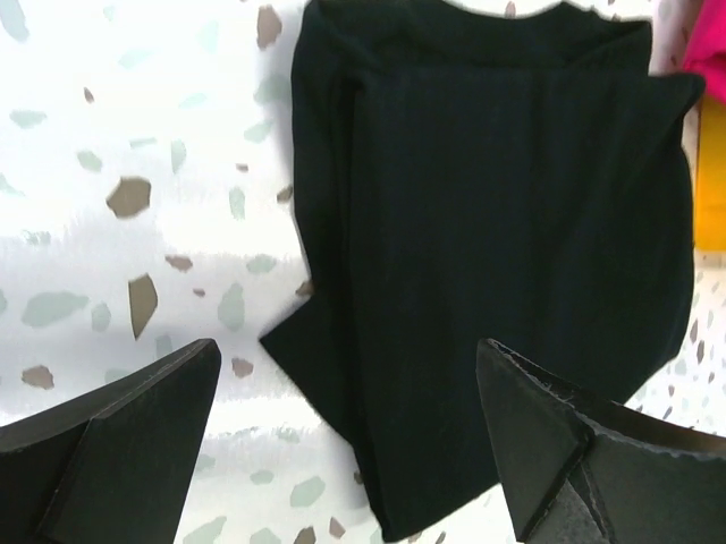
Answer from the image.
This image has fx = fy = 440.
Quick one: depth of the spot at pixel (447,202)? Approximately 9.0 inches.
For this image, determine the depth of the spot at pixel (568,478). Maybe 3.2 inches.
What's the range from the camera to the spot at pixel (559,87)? About 10.4 inches.
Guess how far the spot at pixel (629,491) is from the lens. That's 2.5 inches.
